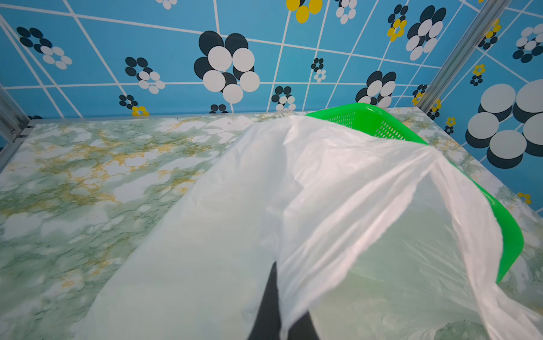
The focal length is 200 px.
Q: Can you tell how far the surface at (479, 154) is from the camera, in inches?
A: Approximately 23.7 in.
Q: the camera and the surface at (118, 145) less than 9.9 in apart?
A: no
Q: Camera distance of the surface at (64, 99), in inches?
A: Roughly 18.3 in.
Q: What's the z-distance of the surface at (101, 63) from the camera, in inches?
A: Roughly 17.0 in.
Q: What's the distance from my viewpoint to the surface at (115, 18), in inches?
A: The surface at (115, 18) sits about 15.1 in away.
